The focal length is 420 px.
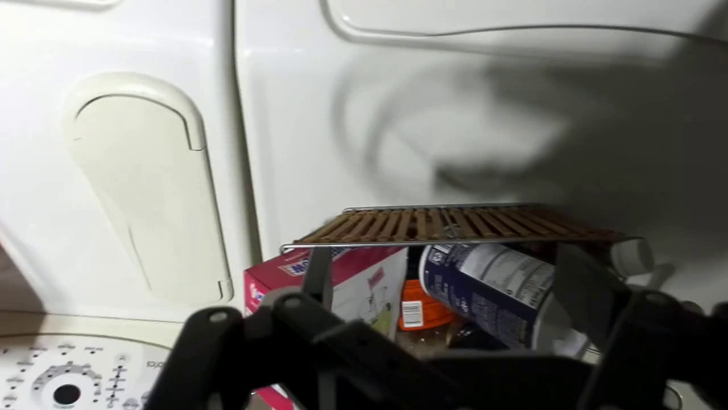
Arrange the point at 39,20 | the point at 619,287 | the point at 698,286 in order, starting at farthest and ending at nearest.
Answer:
the point at 698,286
the point at 39,20
the point at 619,287

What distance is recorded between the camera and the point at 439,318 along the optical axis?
17.68 inches

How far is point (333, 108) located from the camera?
0.39 meters

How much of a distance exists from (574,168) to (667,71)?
114 millimetres

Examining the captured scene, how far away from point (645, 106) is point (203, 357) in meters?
0.43

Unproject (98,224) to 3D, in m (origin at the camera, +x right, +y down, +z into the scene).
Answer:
(-0.312, 0.021, 0.487)

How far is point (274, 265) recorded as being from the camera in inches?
13.90

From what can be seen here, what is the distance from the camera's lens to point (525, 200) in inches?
18.16

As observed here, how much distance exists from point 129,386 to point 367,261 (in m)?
0.42

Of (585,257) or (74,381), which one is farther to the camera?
(74,381)

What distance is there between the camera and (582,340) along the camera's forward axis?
1.077 feet

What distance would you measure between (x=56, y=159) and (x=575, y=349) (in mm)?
518

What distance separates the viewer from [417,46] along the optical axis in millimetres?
355

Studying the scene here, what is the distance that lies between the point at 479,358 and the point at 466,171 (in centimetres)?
36.0

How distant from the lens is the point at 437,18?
0.34 meters

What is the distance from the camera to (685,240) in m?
0.50

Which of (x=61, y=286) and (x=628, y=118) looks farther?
(x=61, y=286)

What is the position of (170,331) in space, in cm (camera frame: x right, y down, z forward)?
(-28.9, 18.4, 61.7)

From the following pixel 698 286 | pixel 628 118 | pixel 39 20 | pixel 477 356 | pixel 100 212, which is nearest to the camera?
pixel 477 356

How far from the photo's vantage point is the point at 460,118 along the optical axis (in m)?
0.40

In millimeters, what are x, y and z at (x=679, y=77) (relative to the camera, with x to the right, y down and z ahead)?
(276, -114, 368)

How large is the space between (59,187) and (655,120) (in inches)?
24.09

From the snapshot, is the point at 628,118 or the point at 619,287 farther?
the point at 628,118
